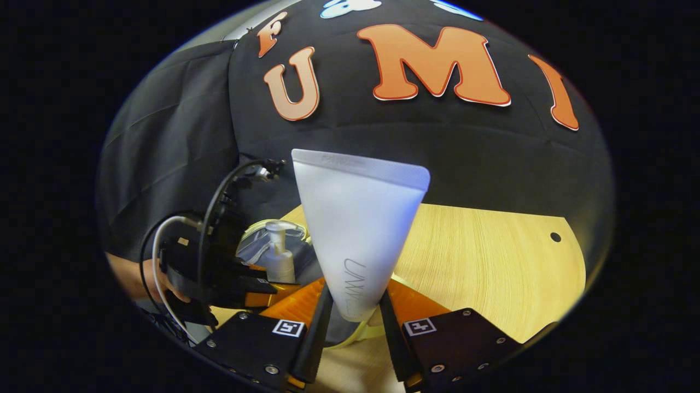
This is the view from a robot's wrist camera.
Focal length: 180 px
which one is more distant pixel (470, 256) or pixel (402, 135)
pixel (402, 135)
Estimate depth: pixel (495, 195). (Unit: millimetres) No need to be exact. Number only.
414
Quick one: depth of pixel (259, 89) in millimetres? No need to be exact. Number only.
532
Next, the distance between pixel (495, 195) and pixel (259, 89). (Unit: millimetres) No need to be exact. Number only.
1010
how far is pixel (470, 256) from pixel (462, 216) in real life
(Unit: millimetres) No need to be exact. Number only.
181
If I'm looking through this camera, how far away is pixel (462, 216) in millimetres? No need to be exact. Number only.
472
